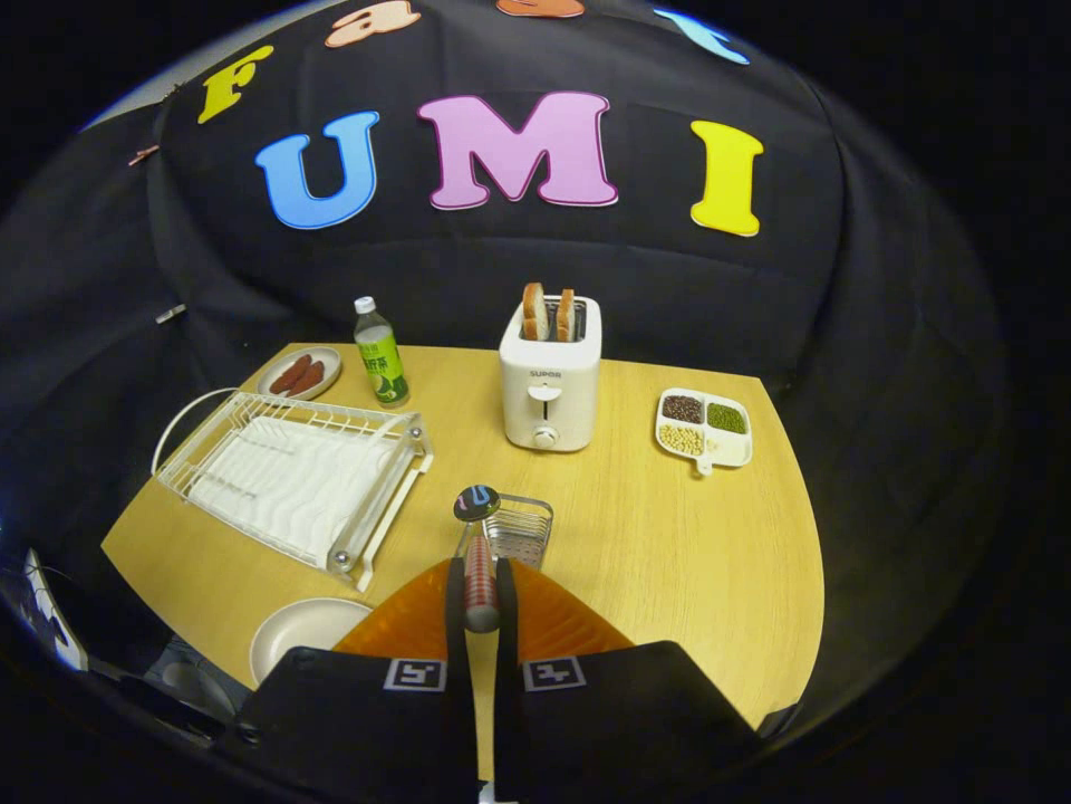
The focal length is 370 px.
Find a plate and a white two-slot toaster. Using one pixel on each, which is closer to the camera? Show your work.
Plate: pixel (309, 623), depth ≈ 30.2 cm
White two-slot toaster: pixel (547, 366), depth ≈ 39.7 cm
Compare the depths: 30.2 < 39.7
Closer: plate
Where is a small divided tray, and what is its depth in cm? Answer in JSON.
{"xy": [695, 437], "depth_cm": 44.9}
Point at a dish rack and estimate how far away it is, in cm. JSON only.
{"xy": [299, 470], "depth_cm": 49.1}
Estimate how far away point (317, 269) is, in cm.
72.1
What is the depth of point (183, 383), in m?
0.817
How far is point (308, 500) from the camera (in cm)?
44.3
